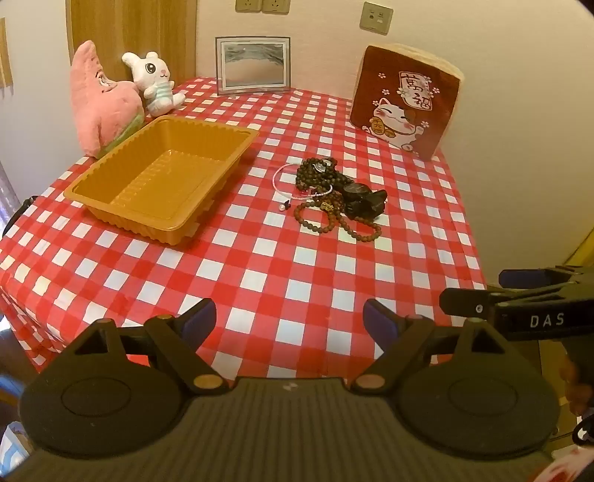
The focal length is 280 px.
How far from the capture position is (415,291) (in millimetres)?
331

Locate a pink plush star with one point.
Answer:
(100,104)

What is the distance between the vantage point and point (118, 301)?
0.268 metres

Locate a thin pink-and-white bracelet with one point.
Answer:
(293, 185)

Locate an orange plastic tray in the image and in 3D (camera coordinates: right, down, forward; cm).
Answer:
(111,174), at (-28.2, -9.5, 36.8)

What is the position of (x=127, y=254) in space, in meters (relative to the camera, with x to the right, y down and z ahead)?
(-0.211, 0.026, 0.316)

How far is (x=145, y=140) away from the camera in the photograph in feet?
1.408

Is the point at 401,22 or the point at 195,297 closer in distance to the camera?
the point at 195,297

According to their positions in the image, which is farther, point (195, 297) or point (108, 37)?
point (108, 37)

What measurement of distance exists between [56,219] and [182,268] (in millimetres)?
260

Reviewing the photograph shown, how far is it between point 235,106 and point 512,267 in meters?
1.424

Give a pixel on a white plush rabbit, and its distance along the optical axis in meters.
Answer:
(156,83), 0.517 meters

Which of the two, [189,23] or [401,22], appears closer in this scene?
[401,22]

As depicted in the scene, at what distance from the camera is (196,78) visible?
0.785 meters

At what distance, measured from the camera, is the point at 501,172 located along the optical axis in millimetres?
777

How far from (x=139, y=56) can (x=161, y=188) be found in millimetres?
419

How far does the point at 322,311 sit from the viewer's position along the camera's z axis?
0.985 ft

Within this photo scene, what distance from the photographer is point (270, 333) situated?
275 mm

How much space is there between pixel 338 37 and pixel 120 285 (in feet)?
2.663

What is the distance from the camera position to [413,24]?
1.826ft

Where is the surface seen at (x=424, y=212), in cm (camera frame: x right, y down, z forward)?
(24.0, -3.9, 44.9)

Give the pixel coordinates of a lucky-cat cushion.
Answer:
[405, 100]
